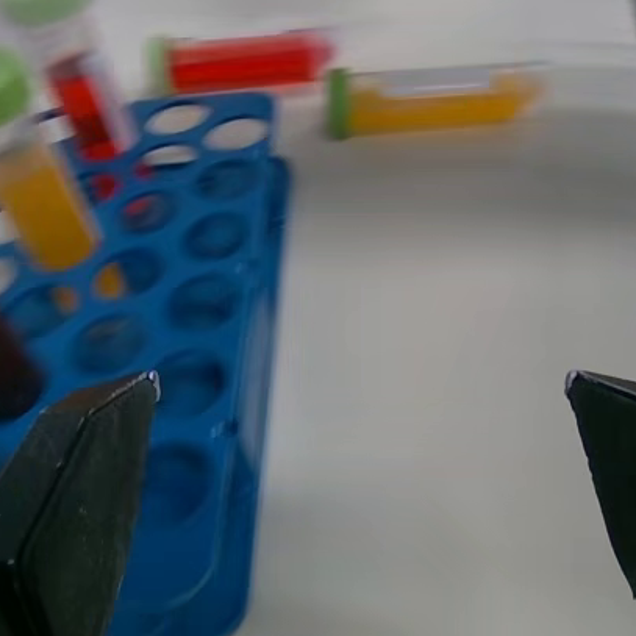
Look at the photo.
estimated width of the yellow test tube @ (461, 96) (millimeters)	31
object length the yellow test tube @ (461, 96) (millimeters)	111
